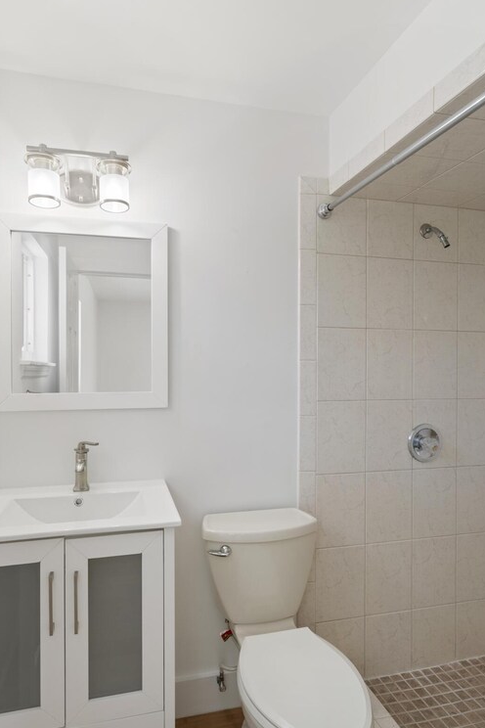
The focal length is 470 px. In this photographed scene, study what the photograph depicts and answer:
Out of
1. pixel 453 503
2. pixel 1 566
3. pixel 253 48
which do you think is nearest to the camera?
pixel 1 566

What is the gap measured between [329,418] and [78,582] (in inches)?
44.4

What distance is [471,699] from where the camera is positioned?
6.13ft

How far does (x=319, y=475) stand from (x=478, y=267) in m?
1.18

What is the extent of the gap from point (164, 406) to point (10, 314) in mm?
654

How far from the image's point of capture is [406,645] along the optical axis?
2.04 meters

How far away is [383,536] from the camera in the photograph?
2019mm

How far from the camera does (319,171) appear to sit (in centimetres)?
201

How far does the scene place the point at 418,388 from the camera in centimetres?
208

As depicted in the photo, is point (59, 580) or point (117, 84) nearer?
point (59, 580)

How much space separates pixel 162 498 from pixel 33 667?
0.59m

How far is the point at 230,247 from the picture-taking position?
1897 mm

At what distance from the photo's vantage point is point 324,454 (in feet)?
6.43

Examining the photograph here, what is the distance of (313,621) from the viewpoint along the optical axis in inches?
75.5

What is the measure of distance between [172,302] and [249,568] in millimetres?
1025

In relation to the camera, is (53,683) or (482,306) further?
(482,306)

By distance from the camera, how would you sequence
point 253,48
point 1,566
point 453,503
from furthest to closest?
point 453,503, point 253,48, point 1,566

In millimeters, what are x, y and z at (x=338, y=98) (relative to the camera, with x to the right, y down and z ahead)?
(383, -1064, 1904)

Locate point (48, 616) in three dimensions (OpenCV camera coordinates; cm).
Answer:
(-54, 70, 128)

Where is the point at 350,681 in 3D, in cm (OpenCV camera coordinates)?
(31, 91, 134)

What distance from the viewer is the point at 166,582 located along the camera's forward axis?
136cm

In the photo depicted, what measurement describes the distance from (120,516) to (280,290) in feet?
3.51

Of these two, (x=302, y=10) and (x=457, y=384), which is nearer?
(x=302, y=10)
